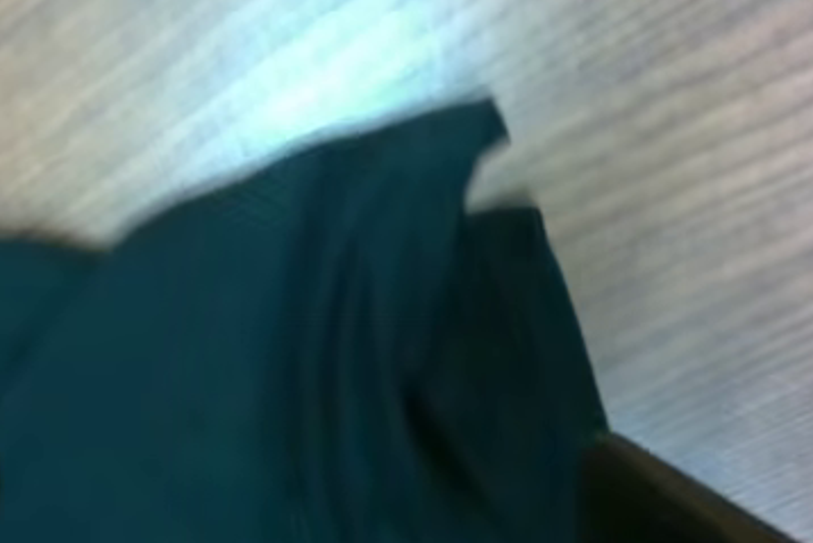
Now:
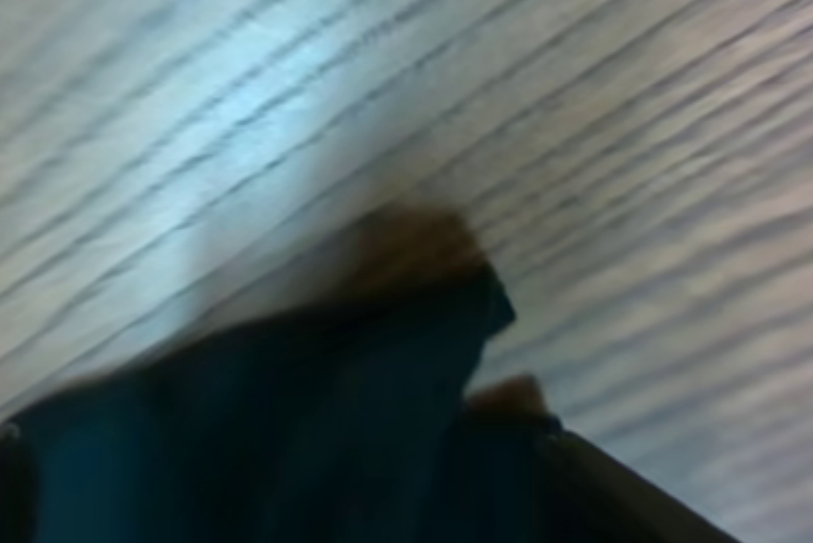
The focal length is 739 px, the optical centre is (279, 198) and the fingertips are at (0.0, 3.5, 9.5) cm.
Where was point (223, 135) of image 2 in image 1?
[306, 24]
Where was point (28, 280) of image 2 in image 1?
[169, 122]
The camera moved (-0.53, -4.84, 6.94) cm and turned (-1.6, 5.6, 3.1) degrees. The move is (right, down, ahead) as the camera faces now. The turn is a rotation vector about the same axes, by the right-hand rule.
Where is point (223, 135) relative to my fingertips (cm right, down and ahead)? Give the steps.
In image 1: (306, 24)
Lens distortion: small
With the camera's turn undone = (306, 24) rotated by (1.6, -5.6, -3.1) degrees = (224, 2)
Shift in y = 2 − 135 = -133 px
Pixels from centre = 2 − 198 = -196 px
Depth = (focal length × move down − pixels from centre × move ahead) / shift = (739 × (-4.84) − (-196) × 6.94) / (-133) = (-3576.76 − (-1360.24)) / (-133) = -2216.52 / (-133) = 16.7 cm
Right of the camera = (x − centre x) × depth / focal length = (223 − 279) × 16.7 / 739 = -1.3 cm
Down from the camera = (y − centre y) × depth / focal length = (135 − 198) × 16.7 / 739 = -1.4 cm
Offset = (right, down, depth) − fingertips = (-1.3, -1.4, 16.7) − (0.0, 3.5, 9.5) = (-1.3, -4.9, 7.2) cm
Would the fingertips close on that exact spot? no
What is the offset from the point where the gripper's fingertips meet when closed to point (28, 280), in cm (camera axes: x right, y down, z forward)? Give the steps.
In image 1: (169, 122)
Lens distortion: small
With the camera's turn undone = (169, 122) rotated by (1.6, -5.6, -3.1) degrees = (89, 108)
Shift in y = 108 − 280 = -172 px
Pixels from centre = 108 − 198 = -90 px
Depth = (focal length × move down − pixels from centre × move ahead) / shift = (739 × (-4.84) − (-90) × 6.94) / (-172) = (-3576.76 − (-624.6)) / (-172) = -2952.16 / (-172) = 17.2 cm
Right of the camera = (x − centre x) × depth / focal length = (28 − 279) × 17.2 / 739 = -5.8 cm
Down from the camera = (y − centre y) × depth / focal length = (280 − 198) × 17.2 / 739 = 1.9 cm
Offset = (right, down, depth) − fingertips = (-5.8, 1.9, 17.2) − (0.0, 3.5, 9.5) = (-5.8, -1.6, 7.7) cm
Would the fingertips close on that exact spot? no
